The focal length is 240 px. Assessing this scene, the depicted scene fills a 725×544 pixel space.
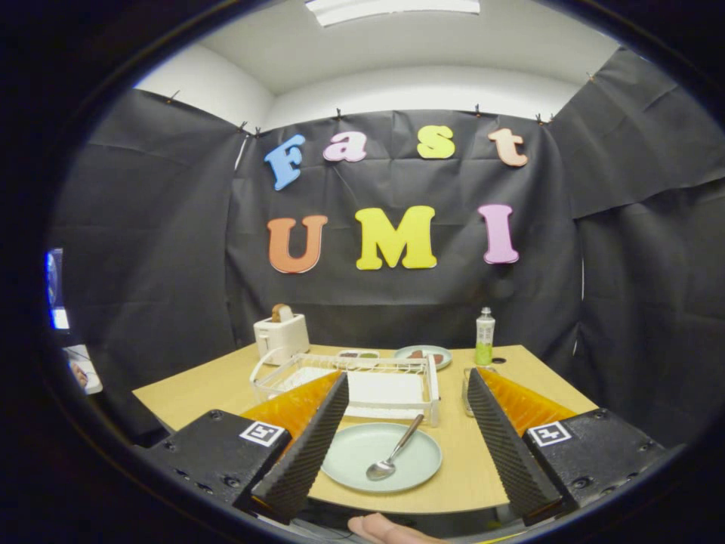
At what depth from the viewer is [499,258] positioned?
3.019 feet

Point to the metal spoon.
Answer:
(393, 451)

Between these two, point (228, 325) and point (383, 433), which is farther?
point (228, 325)

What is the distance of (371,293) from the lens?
104.1 centimetres

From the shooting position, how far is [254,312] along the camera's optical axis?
1.154 metres

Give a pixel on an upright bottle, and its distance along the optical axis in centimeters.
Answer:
(485,338), 65.2 centimeters

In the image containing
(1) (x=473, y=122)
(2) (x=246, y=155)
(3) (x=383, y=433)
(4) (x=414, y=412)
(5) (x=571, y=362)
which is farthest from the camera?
(2) (x=246, y=155)

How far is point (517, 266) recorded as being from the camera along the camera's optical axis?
0.901m

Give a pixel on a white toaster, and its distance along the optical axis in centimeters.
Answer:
[282, 336], 73.2 centimeters

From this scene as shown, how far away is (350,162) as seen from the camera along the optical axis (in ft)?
3.534

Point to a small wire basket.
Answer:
(467, 393)

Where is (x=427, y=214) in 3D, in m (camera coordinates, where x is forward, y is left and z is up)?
(1.008, -0.273, 0.291)

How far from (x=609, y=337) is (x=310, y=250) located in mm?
1384

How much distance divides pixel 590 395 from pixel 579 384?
0.116 m

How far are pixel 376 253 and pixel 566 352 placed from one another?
1.060 m

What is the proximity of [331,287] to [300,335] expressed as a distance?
11.95 inches

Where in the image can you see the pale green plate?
(356,457)

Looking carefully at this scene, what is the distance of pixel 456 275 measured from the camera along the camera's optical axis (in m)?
0.963

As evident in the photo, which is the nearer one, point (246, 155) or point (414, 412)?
point (414, 412)

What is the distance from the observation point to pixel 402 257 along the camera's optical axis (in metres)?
1.027

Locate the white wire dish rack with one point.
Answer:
(390,366)

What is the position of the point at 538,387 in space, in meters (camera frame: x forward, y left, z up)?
(0.423, -0.422, -0.338)

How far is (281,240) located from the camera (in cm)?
113.4
